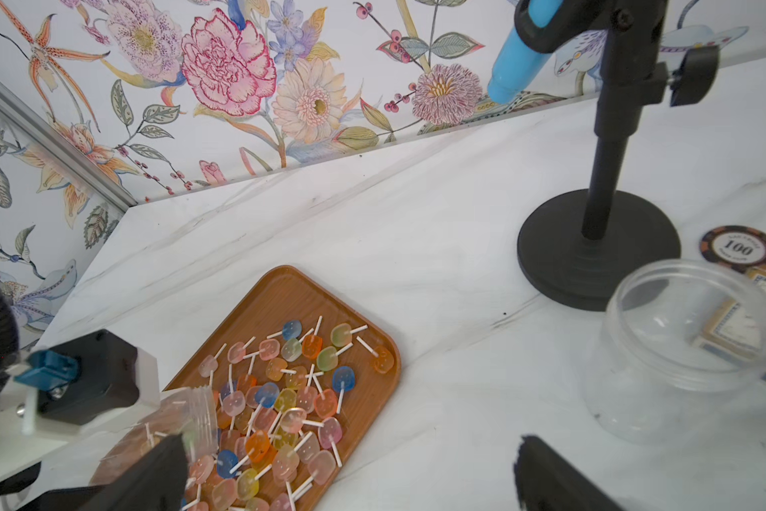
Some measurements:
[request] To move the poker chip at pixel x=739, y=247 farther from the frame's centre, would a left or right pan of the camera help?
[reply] left
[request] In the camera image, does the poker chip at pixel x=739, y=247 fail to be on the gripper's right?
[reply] no
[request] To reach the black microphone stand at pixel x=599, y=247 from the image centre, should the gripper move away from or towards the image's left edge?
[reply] away from
